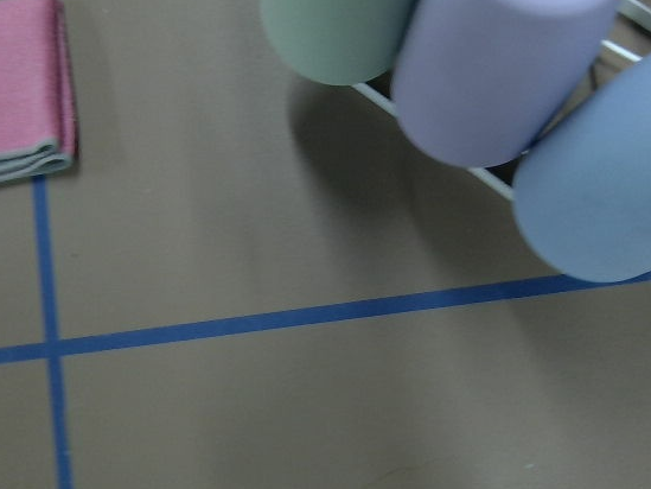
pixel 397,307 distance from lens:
0.326 meters
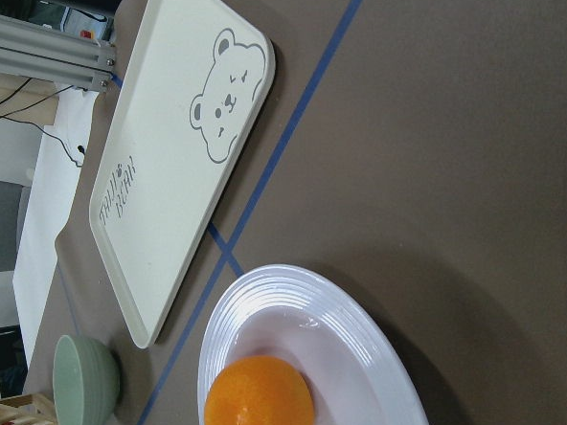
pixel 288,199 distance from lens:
0.344 meters
